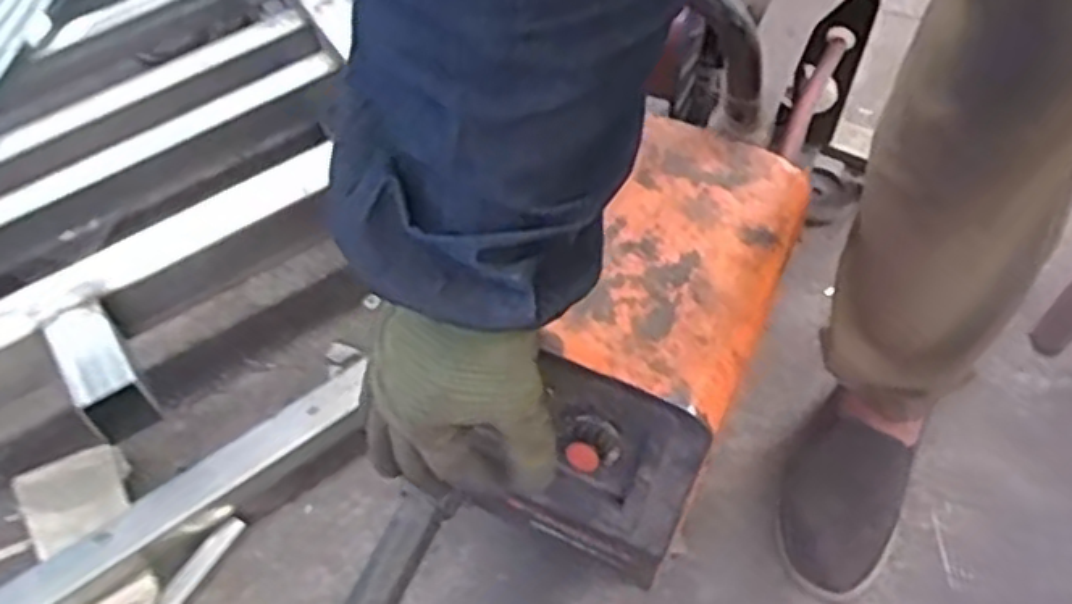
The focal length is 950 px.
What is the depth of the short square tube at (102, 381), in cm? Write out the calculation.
Opposite edges: (64, 311), (133, 434)
Real size ≈ 12.1 cm
Size in the image = √((133 - 64)² + (434 - 311)²) = 141 px
Distance from the camera = focal length · real size / size in the image = 950 · 12.1 / 141 = 81.5 cm
